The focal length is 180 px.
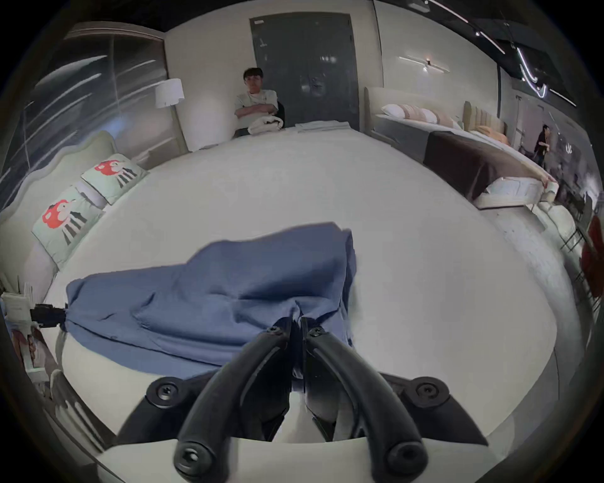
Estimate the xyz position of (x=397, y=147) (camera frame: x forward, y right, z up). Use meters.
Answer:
(1.695, 1.104, 1.104)

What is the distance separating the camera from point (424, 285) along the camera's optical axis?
0.538 ft

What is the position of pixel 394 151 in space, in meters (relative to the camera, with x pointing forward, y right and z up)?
(0.497, 0.311, 0.306)

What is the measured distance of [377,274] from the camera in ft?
0.60

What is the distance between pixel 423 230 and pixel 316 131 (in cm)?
83.4

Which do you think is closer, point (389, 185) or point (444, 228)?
point (444, 228)

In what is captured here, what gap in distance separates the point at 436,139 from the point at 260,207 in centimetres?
162.7

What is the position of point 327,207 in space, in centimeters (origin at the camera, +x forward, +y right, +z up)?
(27.4, 4.0, 5.4)

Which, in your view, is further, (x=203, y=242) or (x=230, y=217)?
(x=230, y=217)

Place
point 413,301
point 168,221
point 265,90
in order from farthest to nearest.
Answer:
point 265,90 → point 168,221 → point 413,301

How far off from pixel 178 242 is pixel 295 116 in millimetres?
2706

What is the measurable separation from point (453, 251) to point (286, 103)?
2789 mm

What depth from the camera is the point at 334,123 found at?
88.7 cm

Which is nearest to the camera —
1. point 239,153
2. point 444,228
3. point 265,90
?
point 444,228

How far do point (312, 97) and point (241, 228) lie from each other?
2.75 m

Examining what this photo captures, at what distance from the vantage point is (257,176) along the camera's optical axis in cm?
40.9

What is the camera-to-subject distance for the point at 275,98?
136.5 cm

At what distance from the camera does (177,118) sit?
1.81 m

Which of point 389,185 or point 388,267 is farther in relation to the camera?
point 389,185

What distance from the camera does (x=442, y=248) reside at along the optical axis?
0.19 m

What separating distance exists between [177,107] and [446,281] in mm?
3272

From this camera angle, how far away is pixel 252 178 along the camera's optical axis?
1.330ft

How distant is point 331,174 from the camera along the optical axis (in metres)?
0.37
